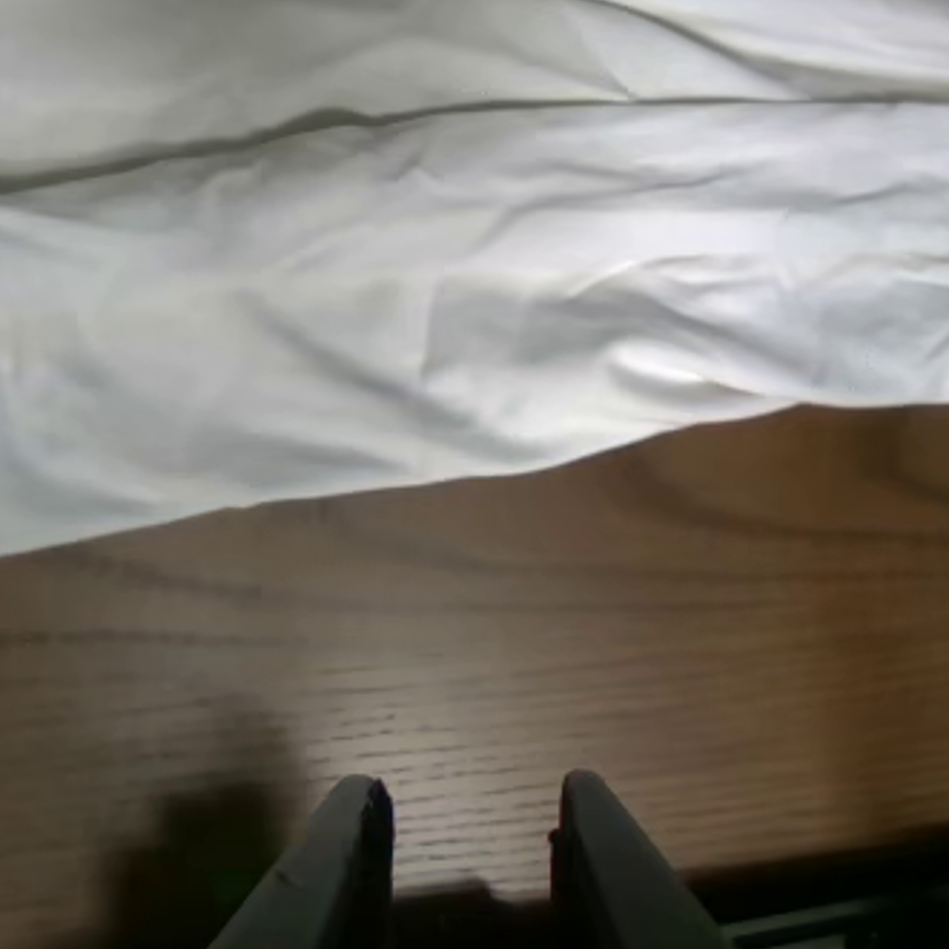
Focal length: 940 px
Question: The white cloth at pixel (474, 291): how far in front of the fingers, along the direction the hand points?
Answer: 0.211 metres.

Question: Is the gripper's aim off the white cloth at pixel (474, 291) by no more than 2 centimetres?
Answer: Yes.

